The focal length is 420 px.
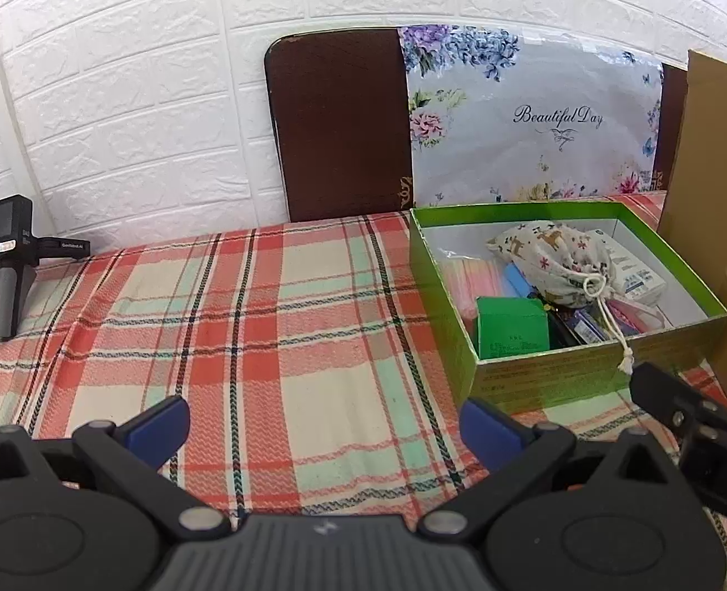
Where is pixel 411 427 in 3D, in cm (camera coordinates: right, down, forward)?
(3.6, 9.5, 28.7)

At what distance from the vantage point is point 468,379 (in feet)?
0.882

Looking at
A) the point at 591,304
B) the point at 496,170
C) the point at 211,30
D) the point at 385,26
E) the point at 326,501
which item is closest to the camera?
the point at 326,501

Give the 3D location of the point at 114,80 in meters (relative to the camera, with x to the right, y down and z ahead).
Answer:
(-0.308, -0.278, 0.404)

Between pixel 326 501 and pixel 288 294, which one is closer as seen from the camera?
pixel 326 501

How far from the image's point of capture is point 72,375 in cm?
32.6

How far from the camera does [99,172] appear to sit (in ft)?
1.541

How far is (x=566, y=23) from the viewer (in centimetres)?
45.7

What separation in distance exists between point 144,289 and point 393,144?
1.178ft

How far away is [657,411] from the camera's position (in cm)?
12.9

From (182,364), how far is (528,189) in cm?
53.1

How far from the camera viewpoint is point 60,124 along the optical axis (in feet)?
1.356

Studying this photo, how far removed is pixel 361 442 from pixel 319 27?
1.499 feet

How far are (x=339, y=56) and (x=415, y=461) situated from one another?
44.0 cm

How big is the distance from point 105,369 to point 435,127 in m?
0.478

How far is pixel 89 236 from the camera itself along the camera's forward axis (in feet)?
1.705

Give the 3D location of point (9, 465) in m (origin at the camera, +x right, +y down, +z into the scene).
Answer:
(-0.079, 0.039, 0.062)

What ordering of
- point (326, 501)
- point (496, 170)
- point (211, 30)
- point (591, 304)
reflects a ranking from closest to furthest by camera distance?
point (326, 501), point (591, 304), point (211, 30), point (496, 170)

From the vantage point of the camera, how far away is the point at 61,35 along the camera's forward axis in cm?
34.3

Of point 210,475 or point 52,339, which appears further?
point 52,339

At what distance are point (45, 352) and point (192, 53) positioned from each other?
0.394m

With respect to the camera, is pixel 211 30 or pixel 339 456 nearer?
pixel 339 456

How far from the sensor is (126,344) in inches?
14.25
